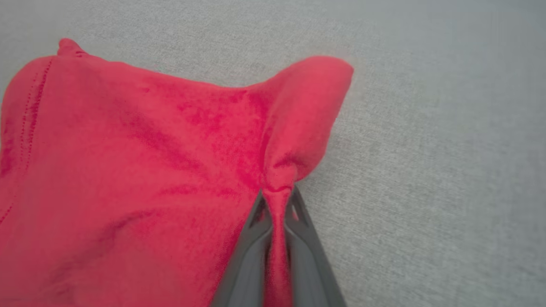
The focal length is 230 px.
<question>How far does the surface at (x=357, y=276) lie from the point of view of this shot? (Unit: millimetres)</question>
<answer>About 112 mm</answer>
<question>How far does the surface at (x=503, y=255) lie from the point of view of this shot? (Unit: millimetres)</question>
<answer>About 110 mm</answer>
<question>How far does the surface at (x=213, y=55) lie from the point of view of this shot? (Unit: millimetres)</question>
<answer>About 203 mm</answer>
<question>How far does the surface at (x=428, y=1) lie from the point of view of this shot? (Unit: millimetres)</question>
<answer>About 239 mm</answer>
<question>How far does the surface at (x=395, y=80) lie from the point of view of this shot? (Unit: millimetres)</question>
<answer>About 174 mm</answer>
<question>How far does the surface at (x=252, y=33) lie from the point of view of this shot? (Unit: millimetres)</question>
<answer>About 218 mm</answer>
